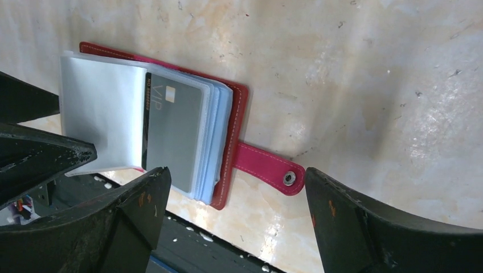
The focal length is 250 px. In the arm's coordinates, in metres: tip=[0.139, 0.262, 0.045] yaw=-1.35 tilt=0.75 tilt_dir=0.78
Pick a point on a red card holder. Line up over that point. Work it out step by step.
Red card holder: at (279, 172)
Spot straight below the gripper: (255, 156)
Offset right in the picture ≈ 0.018 m
Offset up in the picture ≈ -0.008 m
Picture right, in the arm's axes = (cos(yaw), sin(yaw)) = (cos(-1.35), sin(-1.35)) = (0.219, -0.976)
Picture up, in the arm's axes = (-sin(yaw), cos(yaw)) = (0.976, 0.219)
Move = offset right · picture right + offset up · picture up = 0.018 · (0.219, -0.976) + (-0.008) · (0.976, 0.219) = (-0.004, -0.019) m
New position = tip + move = (0.139, 0.262) + (-0.004, -0.019) = (0.135, 0.243) m
Length of the move = √((-0.004)² + (-0.019)²) = 0.019 m
Lined up to begin with (within 0.02 m)? 0.019 < 0.02, so yes
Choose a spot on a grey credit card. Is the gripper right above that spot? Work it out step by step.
Grey credit card: at (173, 98)
Spot straight below the gripper: (255, 156)
Offset right in the picture ≈ -0.060 m
Offset up in the picture ≈ 0.040 m
Picture right, in the arm's axes = (cos(yaw), sin(yaw)) = (cos(-1.35), sin(-1.35)) = (0.219, -0.976)
Picture up, in the arm's axes = (-sin(yaw), cos(yaw)) = (0.976, 0.219)
Move = offset right · picture right + offset up · picture up = -0.060 · (0.219, -0.976) + 0.040 · (0.976, 0.219) = (0.026, 0.067) m
New position = tip + move = (0.139, 0.262) + (0.026, 0.067) = (0.165, 0.329) m
Length of the move = √(0.026² + 0.067²) = 0.072 m
Lined up (within 0.02 m)? 0.072 ≥ 0.02, so no
